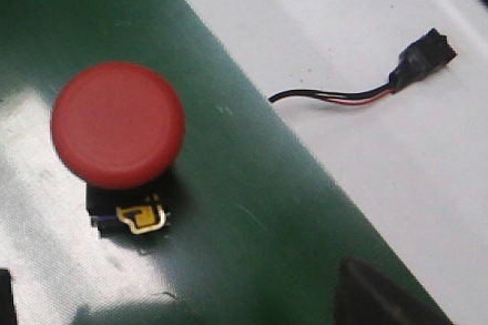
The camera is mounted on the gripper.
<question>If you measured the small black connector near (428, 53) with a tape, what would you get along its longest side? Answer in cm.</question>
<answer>Somewhere around 3.9 centimeters.</answer>
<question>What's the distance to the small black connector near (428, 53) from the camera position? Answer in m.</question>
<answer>Its depth is about 0.306 meters.</answer>
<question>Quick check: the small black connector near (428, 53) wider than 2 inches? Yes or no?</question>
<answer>no</answer>
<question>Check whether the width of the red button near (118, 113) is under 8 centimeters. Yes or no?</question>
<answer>yes</answer>
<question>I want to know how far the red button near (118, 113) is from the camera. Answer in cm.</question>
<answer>It's about 16.1 centimeters away.</answer>
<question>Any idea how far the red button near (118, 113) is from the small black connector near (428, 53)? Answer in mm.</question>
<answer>I'd say 219 millimeters.</answer>
